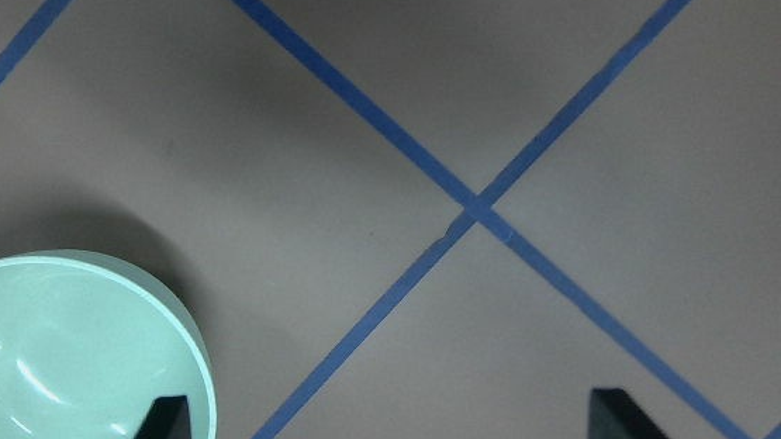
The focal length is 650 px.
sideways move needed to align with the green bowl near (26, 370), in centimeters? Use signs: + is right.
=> -17.5
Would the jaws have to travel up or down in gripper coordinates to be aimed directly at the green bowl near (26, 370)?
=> down
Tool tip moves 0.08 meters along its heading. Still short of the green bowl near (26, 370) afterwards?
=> yes
